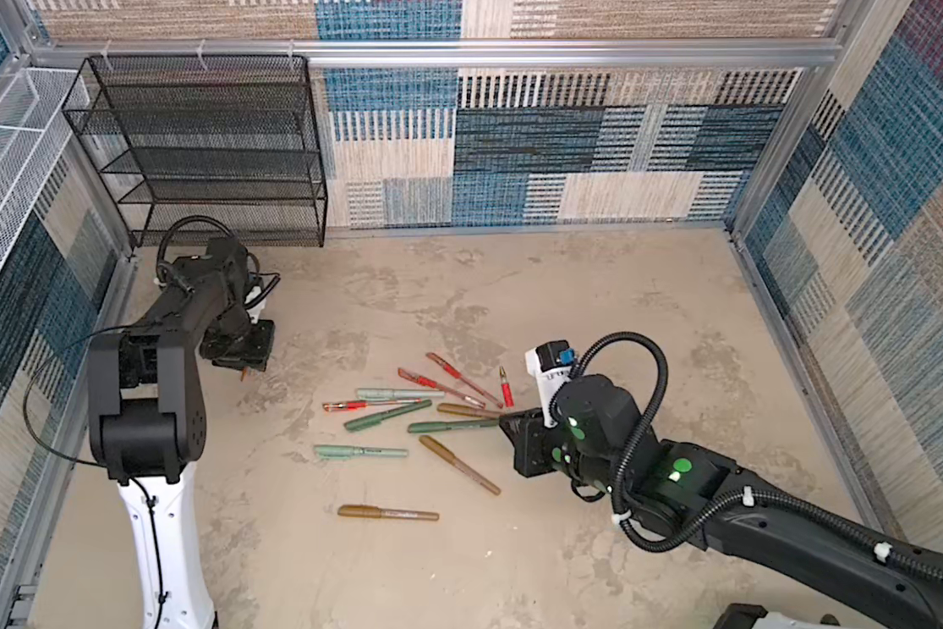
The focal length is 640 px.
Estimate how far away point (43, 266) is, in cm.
100.3
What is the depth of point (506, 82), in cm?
103.1
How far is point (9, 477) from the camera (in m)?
0.907
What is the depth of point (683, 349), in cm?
105.8
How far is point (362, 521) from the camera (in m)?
0.885
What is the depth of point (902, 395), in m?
0.866
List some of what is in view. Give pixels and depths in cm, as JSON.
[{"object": "brown pen diagonal", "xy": [452, 459], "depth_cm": 92.8}, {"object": "black wire mesh shelf", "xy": [191, 149], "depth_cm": 111.1}]
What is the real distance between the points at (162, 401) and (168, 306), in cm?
12.0
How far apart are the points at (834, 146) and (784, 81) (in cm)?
13.3
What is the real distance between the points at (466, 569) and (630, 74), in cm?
78.6
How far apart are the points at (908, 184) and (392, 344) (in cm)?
75.8
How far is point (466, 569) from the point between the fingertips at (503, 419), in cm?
21.0
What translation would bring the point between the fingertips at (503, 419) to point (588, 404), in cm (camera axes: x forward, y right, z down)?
-20.8, 4.9, -5.5
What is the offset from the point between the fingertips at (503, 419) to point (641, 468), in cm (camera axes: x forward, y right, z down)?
-20.0, 10.2, 0.8
